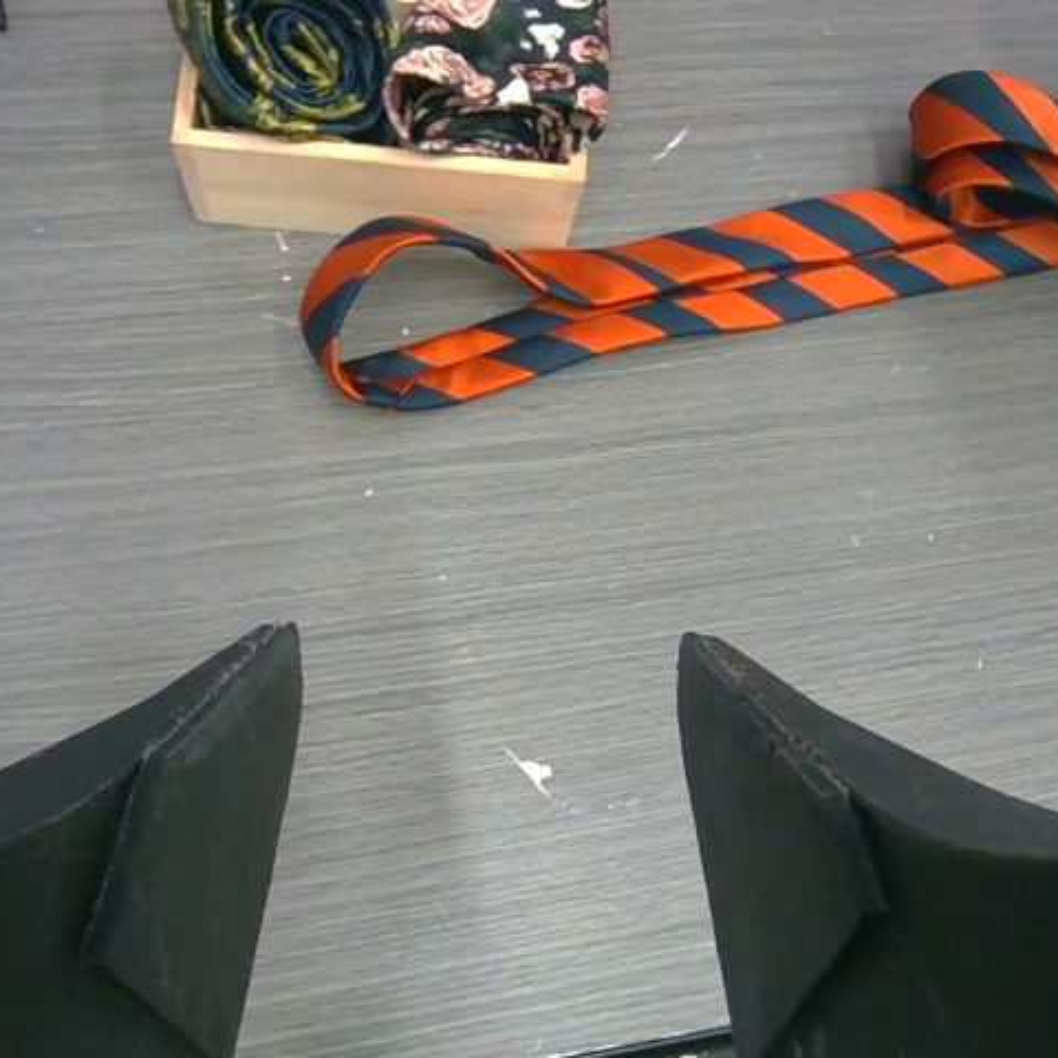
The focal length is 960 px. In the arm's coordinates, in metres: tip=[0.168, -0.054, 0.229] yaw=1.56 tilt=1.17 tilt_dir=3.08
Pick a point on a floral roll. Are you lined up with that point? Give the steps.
Floral roll: pixel (503, 67)
Spot straight below the gripper: (426, 753)
Gap right in the picture ≈ 0.018 m
Gap up in the picture ≈ 0.240 m
Picture right, in the arm's axes = (cos(yaw), sin(yaw)) = (cos(1.56), sin(1.56)) = (0.011, 1.000)
Picture up, in the arm's axes = (-sin(yaw), cos(yaw)) = (-1.000, 0.011)
Move = gap right × picture right + gap up × picture up = 0.018 × (0.011, 1.000) + 0.240 × (-1.000, 0.011) = (-0.240, 0.021) m
New position = tip + move = (0.168, -0.054) + (-0.240, 0.021) = (-0.072, -0.033) m
Distance to move = √((-0.240)² + 0.021²) = 0.241 m
Lined up (within 0.02 m)? 0.241 ≥ 0.02, so no
